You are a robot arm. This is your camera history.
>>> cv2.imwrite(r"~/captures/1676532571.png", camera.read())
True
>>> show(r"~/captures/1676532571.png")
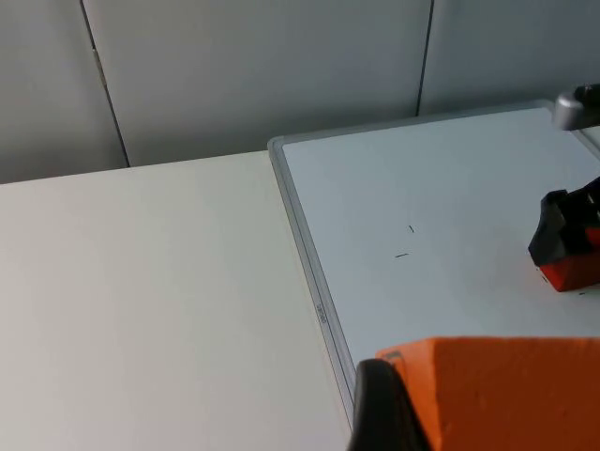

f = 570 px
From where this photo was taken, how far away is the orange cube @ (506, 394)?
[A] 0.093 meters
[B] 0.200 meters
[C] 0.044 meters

A

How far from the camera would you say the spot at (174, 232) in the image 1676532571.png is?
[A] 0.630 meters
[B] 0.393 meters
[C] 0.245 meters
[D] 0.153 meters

A

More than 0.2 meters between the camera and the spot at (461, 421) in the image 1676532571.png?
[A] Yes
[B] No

B

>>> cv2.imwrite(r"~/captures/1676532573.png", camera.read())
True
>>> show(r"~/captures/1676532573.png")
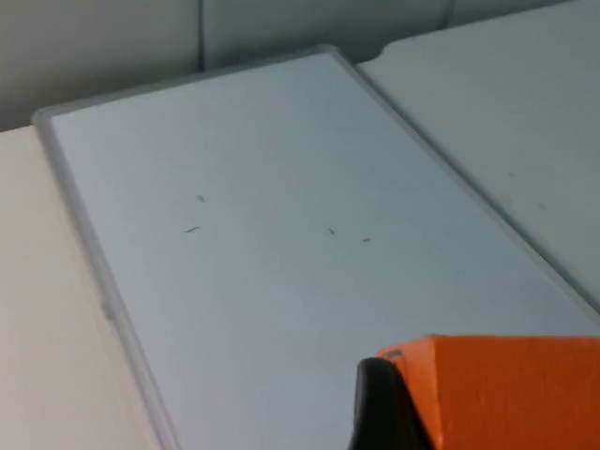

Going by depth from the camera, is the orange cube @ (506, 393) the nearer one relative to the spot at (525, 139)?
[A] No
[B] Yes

B

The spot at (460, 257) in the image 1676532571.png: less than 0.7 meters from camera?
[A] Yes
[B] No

A

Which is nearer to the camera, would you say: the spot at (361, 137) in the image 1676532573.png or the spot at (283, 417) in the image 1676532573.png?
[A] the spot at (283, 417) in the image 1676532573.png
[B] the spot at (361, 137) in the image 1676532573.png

A

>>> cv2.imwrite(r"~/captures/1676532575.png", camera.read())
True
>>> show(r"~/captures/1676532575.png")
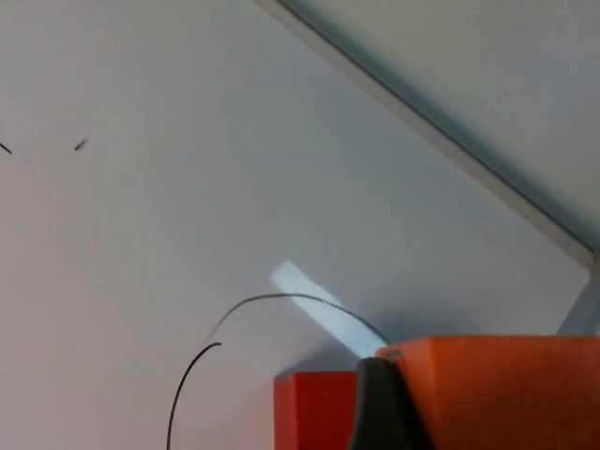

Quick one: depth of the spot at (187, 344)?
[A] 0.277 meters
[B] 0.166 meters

A

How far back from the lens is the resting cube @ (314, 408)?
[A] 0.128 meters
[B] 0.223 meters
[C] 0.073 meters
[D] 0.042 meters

B

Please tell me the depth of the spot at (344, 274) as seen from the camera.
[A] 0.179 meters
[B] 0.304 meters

B

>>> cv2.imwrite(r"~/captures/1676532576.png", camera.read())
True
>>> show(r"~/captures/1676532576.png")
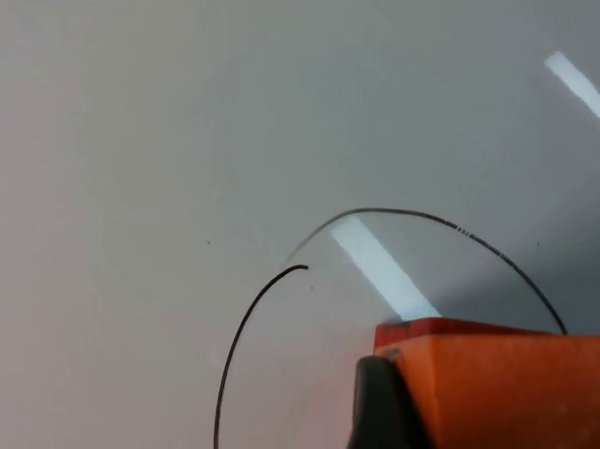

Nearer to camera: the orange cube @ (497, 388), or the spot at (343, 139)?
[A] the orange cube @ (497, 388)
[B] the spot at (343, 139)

A

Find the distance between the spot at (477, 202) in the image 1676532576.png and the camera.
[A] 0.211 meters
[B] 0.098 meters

A

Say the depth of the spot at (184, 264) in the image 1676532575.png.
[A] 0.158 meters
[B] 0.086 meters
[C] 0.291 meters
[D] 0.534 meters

C

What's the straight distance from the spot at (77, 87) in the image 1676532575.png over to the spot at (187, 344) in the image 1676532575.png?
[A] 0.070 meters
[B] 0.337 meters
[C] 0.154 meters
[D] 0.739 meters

C

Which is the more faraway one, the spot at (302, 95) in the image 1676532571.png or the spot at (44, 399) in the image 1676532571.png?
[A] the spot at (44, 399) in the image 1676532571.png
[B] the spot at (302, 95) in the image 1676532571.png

B

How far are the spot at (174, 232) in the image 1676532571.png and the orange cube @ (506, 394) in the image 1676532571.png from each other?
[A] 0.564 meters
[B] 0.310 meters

A

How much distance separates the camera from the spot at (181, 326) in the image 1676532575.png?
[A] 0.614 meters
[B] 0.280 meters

B

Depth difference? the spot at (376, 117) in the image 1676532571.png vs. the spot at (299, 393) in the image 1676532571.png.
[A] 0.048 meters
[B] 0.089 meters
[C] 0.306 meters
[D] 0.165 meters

C

